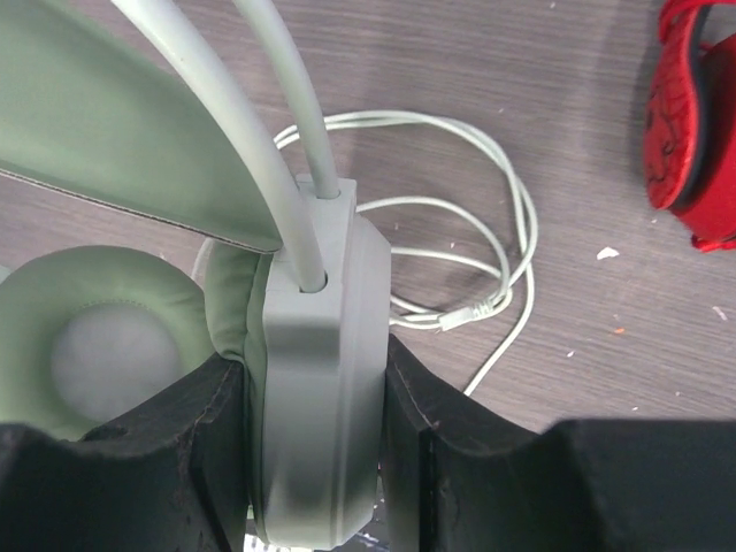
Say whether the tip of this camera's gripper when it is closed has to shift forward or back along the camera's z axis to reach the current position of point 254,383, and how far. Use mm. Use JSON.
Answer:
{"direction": "back", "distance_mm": 44}

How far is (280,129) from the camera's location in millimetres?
302

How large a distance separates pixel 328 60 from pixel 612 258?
0.19 metres

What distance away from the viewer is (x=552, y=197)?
0.923 ft

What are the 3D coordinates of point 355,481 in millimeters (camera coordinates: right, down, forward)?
(-3, 45, 109)

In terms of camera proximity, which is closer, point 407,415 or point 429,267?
point 407,415

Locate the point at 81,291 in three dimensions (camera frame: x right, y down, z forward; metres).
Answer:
(-0.105, 0.006, 0.173)

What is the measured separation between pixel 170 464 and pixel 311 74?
0.889ft

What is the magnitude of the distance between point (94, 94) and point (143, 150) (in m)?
0.01

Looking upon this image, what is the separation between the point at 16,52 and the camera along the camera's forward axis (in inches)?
3.06

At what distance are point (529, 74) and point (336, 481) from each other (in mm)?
237

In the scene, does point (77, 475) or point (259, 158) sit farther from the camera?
point (259, 158)

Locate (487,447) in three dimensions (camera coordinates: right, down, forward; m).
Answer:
(0.015, 0.022, 0.066)

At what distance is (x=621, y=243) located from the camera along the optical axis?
0.28 meters

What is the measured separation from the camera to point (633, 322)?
0.957 feet

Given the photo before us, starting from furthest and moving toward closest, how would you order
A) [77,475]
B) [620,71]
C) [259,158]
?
1. [620,71]
2. [259,158]
3. [77,475]

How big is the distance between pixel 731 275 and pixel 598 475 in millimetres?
297

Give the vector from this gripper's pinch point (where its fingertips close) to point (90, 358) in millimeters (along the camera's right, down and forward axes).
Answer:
(-81, 9, 17)

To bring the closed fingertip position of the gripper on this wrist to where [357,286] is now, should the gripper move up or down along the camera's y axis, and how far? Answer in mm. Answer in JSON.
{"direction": "up", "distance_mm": 18}

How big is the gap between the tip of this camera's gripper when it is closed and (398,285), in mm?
172

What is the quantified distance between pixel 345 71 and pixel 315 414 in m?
0.23

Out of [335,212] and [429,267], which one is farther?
[429,267]

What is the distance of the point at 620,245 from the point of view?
0.28 m

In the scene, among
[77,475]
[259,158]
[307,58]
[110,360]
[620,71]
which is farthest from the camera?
[307,58]

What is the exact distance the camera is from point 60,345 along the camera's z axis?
164 mm

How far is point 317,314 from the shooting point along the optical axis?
97 mm

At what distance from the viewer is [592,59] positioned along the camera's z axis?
258 mm
